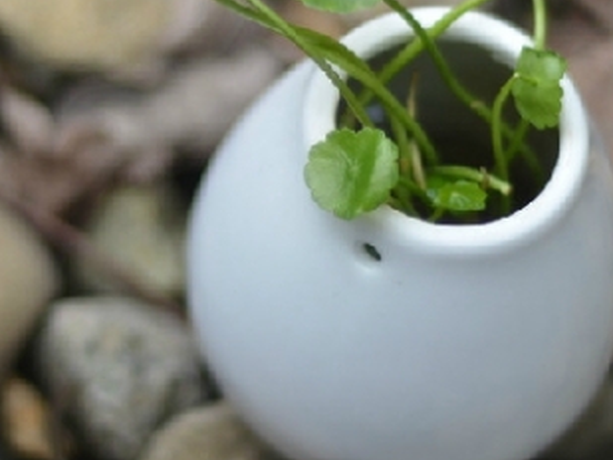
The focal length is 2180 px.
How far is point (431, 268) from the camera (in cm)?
34.4
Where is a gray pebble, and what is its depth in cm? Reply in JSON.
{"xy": [118, 371], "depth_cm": 42.3}
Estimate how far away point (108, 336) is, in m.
0.426
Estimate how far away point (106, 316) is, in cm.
42.9
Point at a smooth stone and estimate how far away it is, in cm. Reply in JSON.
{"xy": [96, 6], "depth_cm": 47.7}
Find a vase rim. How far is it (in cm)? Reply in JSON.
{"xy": [459, 232], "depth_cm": 34.1}
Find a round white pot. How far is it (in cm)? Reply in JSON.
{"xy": [403, 294], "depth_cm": 34.7}
